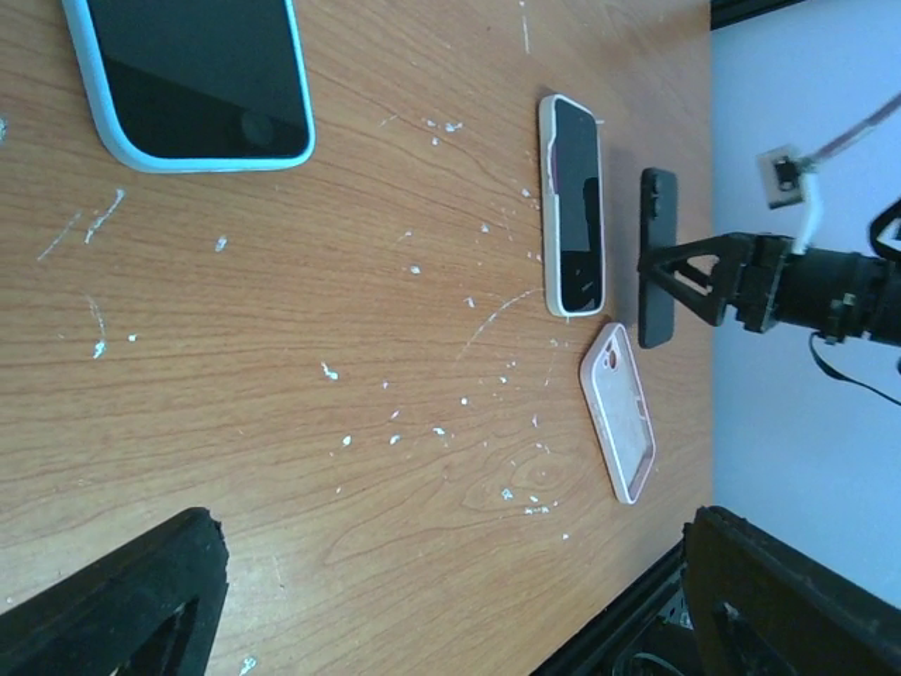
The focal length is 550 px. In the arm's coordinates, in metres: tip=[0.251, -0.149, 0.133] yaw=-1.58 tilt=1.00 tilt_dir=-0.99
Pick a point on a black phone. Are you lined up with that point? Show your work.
Black phone: pixel (658, 224)
Spot straight below the gripper: (136, 463)
Offset right in the picture ≈ 0.372 m
Offset up in the picture ≈ 0.145 m
Picture right, in the arm's axes = (cos(yaw), sin(yaw)) = (cos(-1.58), sin(-1.58)) = (-0.009, -1.000)
Picture up, in the arm's axes = (-sin(yaw), cos(yaw)) = (1.000, -0.009)
Move = offset right · picture right + offset up · picture up = 0.372 · (-0.009, -1.000) + 0.145 · (1.000, -0.009) = (0.142, -0.373) m
Goal = tip + move = (0.251, -0.149) + (0.142, -0.373) = (0.393, -0.522) m
Length of the move = √(0.142² + (-0.373)²) = 0.399 m
Lined up (within 0.02 m)? 0.399 ≥ 0.02, so no
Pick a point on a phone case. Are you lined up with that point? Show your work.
Phone case: pixel (611, 383)
Spot straight below the gripper: (136, 463)
Offset right in the picture ≈ 0.372 m
Offset up in the picture ≈ 0.016 m
Picture right, in the arm's axes = (cos(yaw), sin(yaw)) = (cos(-1.58), sin(-1.58)) = (-0.009, -1.000)
Picture up, in the arm's axes = (-sin(yaw), cos(yaw)) = (1.000, -0.009)
Move = offset right · picture right + offset up · picture up = 0.372 · (-0.009, -1.000) + 0.016 · (1.000, -0.009) = (0.013, -0.372) m
Goal = tip + move = (0.251, -0.149) + (0.013, -0.372) = (0.264, -0.521) m
Length of the move = √(0.013² + (-0.372)²) = 0.372 m
Lined up (within 0.02 m)? 0.372 ≥ 0.02, so no
